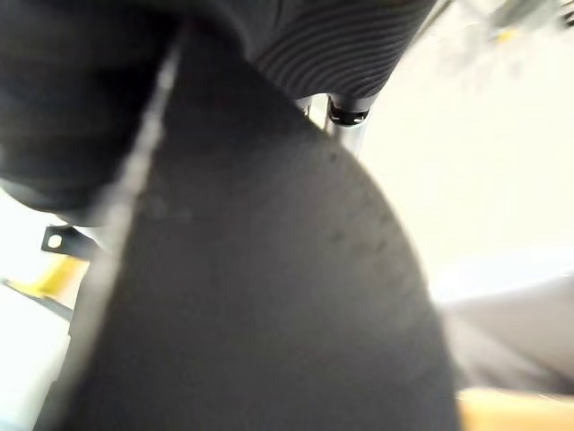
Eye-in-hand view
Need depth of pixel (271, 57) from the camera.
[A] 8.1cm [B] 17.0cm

[A]

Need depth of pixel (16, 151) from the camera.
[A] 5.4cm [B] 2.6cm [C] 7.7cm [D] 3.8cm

[A]

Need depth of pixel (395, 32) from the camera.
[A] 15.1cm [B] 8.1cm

[B]

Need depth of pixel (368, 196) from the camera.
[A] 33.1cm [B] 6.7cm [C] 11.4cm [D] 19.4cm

[B]

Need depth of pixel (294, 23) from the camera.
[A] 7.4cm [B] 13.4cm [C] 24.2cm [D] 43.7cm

[A]

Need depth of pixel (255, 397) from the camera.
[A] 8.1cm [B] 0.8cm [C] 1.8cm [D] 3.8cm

[D]

